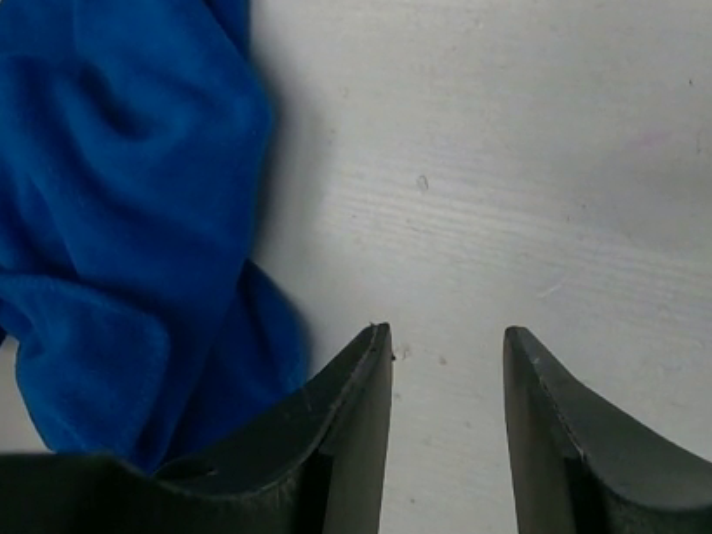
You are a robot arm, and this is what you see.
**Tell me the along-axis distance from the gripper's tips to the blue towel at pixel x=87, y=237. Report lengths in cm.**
7.0 centimetres in the pointing direction.

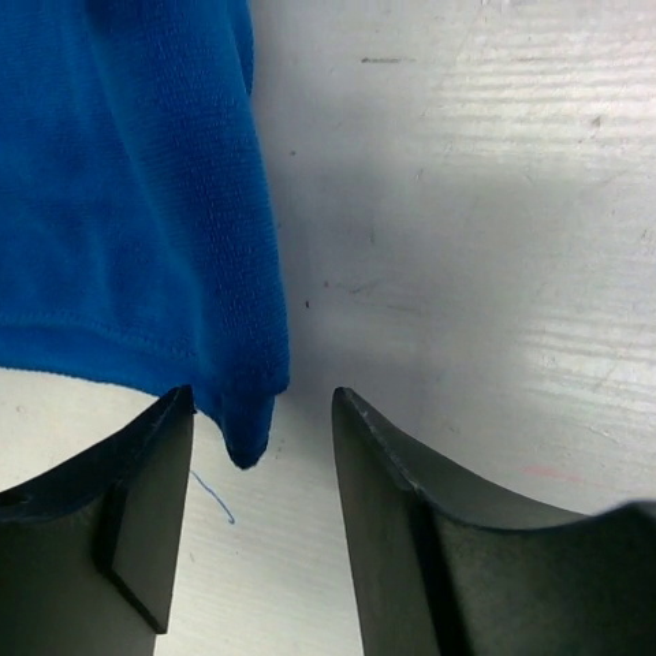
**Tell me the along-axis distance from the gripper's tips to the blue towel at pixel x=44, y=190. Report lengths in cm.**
6.3 centimetres in the pointing direction.

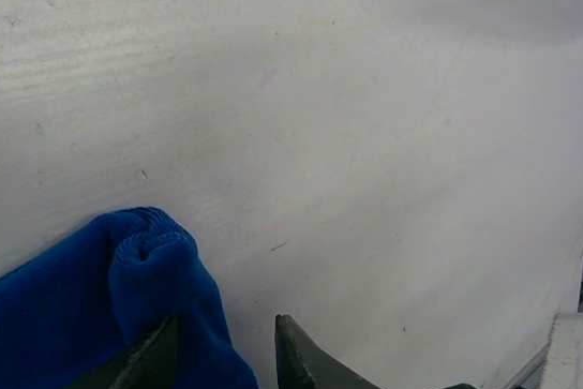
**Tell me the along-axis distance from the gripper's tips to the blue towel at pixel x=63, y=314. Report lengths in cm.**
0.9 centimetres in the pointing direction.

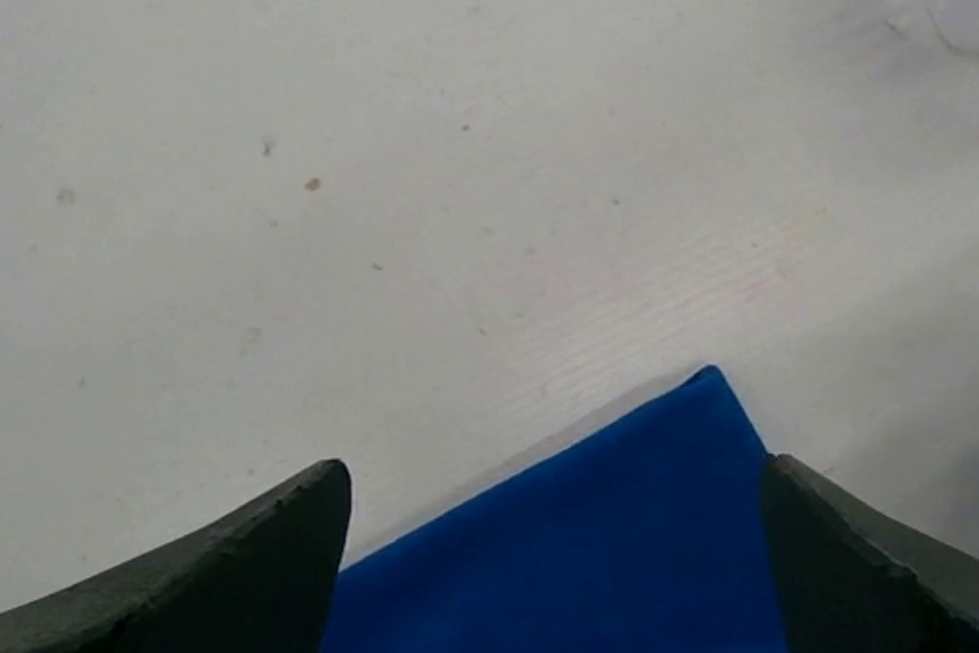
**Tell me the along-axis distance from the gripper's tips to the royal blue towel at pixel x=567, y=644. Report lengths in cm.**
3.2 centimetres in the pointing direction.

